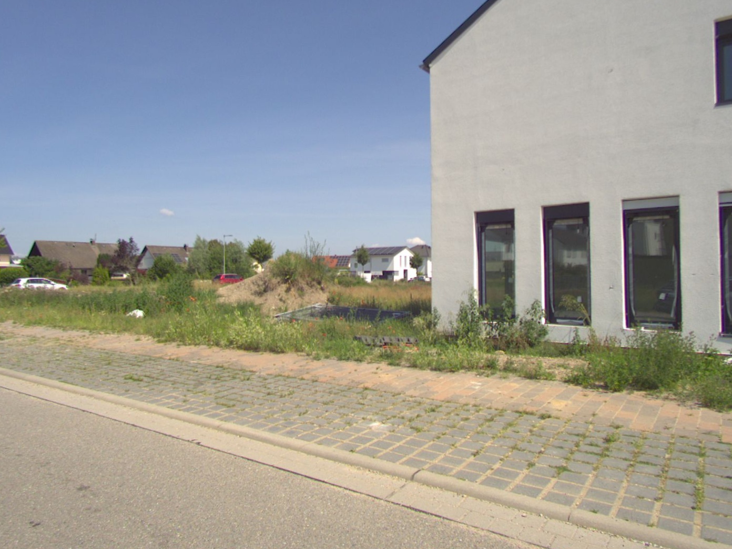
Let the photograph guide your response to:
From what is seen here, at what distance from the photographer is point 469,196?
443 inches

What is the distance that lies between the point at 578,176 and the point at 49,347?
1059 centimetres

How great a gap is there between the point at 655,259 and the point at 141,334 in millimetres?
10253

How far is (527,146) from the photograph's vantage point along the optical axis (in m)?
10.6

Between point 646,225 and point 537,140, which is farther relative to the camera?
point 537,140

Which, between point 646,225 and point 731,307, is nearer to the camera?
point 731,307

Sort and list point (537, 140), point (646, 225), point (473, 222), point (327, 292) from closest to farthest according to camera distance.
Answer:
point (646, 225)
point (537, 140)
point (473, 222)
point (327, 292)

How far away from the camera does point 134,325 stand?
13623 mm

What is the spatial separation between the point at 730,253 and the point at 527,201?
3387mm

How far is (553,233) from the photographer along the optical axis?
34.5 ft

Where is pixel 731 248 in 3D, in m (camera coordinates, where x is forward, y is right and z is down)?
(8.95, 5.98, -0.41)

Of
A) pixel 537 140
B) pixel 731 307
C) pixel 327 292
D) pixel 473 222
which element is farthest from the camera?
pixel 327 292

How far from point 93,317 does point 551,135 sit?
13.5m

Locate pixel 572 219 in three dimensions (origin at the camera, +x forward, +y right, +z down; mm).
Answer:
(10306, 3953, -1046)

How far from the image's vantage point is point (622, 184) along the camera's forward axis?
31.4 ft

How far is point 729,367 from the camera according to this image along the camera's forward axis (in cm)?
645

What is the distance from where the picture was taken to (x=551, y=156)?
10279 millimetres

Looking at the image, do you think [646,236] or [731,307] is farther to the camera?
[646,236]

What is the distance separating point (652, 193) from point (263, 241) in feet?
180

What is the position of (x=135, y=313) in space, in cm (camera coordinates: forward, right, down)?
(1576, -706, 117)

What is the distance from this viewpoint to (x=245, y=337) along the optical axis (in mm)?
8856

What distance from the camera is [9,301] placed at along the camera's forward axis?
70.0 ft

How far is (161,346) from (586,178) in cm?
850
